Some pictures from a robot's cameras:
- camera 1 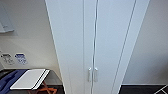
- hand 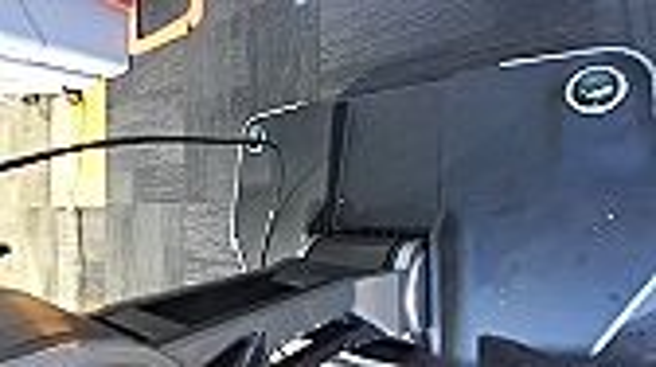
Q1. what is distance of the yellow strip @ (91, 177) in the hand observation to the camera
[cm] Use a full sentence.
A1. The camera's distance to the yellow strip @ (91, 177) in the hand observation comes out to 167.1 centimeters.

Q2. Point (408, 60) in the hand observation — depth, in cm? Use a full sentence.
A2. The depth of point (408, 60) in the hand observation is 80.7 centimeters.

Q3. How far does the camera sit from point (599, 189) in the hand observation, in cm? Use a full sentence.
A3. From the lens, point (599, 189) in the hand observation is about 38.5 centimeters away.

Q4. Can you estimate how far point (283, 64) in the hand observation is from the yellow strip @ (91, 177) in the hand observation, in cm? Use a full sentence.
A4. The vector from the yellow strip @ (91, 177) in the hand observation to point (283, 64) in the hand observation has a length of 124.5 centimeters.

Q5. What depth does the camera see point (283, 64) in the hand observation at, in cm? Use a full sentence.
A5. The range from the camera to point (283, 64) in the hand observation is 101.8 centimeters.

